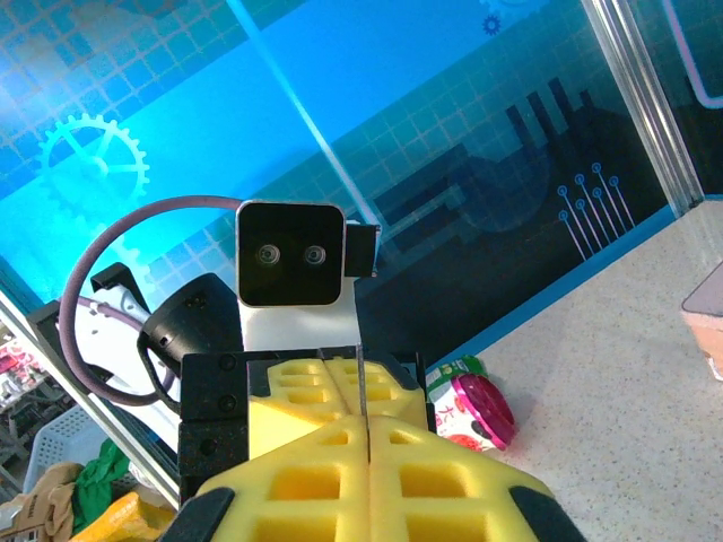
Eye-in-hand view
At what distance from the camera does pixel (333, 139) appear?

69 cm

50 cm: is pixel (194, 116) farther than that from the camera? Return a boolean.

true

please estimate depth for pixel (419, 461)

7 cm

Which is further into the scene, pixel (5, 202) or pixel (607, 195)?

pixel (607, 195)

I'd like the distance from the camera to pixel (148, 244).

68 cm

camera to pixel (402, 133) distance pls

71 cm

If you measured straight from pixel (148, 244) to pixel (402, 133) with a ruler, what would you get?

43 cm

